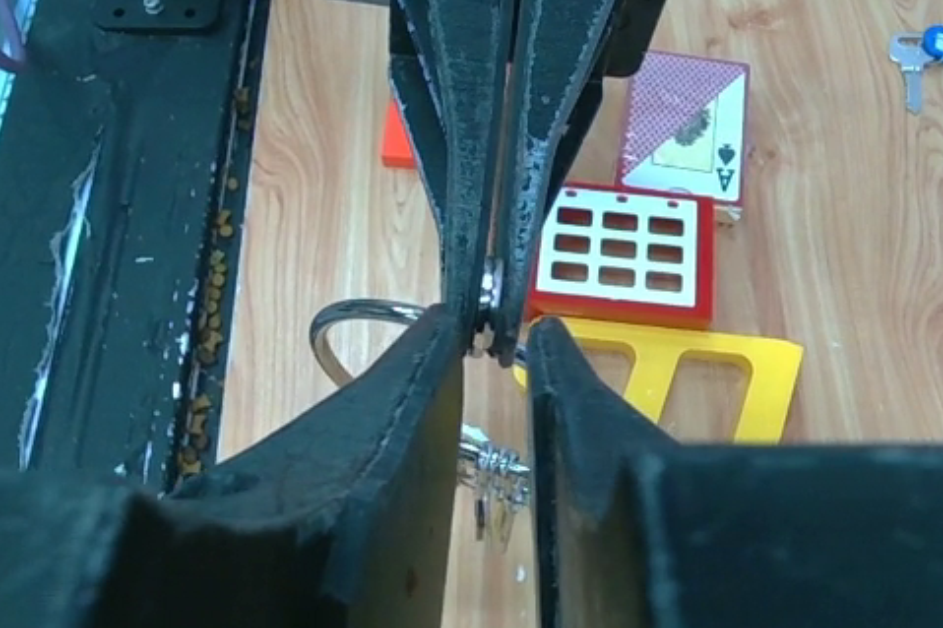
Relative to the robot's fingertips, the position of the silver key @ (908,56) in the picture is higher.
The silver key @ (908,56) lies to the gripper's right.
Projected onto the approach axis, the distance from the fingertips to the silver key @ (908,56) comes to 0.308 m.
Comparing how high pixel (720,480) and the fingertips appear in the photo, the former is lower.
